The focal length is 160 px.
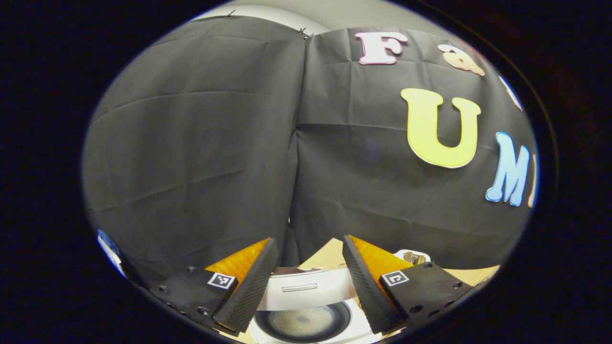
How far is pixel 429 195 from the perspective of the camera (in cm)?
42.2

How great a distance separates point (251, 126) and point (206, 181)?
30.1 centimetres

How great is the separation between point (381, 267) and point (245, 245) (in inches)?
29.25

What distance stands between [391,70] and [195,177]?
2.901 ft

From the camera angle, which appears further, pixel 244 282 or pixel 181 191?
pixel 181 191

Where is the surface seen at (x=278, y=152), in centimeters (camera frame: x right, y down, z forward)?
(-12.5, -11.3, 64.5)

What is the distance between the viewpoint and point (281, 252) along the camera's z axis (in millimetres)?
781

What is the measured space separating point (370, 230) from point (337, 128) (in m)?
0.52

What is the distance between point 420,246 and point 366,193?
392mm

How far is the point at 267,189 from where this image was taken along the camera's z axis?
2.156ft

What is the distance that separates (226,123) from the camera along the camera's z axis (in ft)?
1.58

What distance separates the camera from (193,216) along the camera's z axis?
1.532 ft

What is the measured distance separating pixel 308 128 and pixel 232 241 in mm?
705

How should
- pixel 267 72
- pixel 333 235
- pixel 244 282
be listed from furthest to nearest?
pixel 333 235 → pixel 267 72 → pixel 244 282

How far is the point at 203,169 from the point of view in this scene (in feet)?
1.54

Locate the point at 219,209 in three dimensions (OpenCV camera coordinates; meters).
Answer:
(-0.362, 0.164, 0.540)

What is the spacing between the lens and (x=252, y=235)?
655 millimetres

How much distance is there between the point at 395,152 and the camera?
1.558 feet

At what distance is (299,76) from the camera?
590mm

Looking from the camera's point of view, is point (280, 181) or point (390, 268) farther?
point (280, 181)

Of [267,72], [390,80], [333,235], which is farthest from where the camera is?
[333,235]

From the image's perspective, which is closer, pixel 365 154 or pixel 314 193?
pixel 365 154

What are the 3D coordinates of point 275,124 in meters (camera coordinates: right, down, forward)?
(-0.136, -0.241, 0.603)
